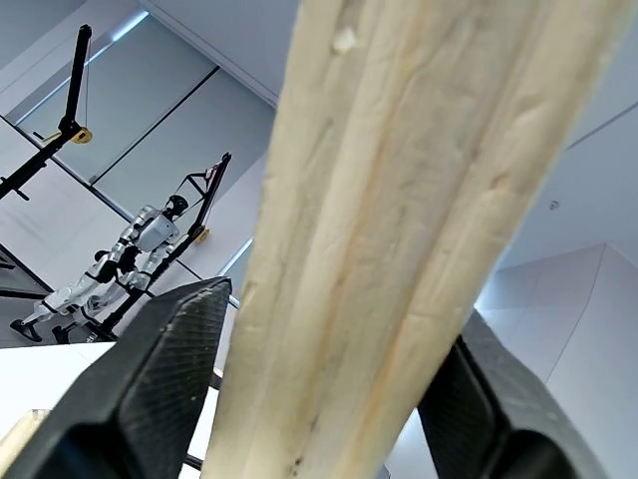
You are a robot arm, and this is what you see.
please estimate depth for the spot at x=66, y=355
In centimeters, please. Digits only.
71.8
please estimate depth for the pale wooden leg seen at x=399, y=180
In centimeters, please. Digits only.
5.6
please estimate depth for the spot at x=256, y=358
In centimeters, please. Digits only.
6.6
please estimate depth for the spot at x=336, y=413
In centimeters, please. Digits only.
7.0
